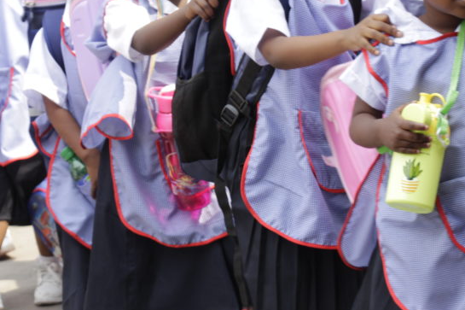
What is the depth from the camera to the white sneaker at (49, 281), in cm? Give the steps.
Edges: (47, 257), (47, 306)
Actual span parallel to the image plane ≈ 18.7 cm
Apparent span = 306 − 257 = 49 px
Focal length ≈ 1270 px
Depth = focal length × actual span ÷ apparent span = 1270 × 18.7 ÷ 49 = 484.7 cm
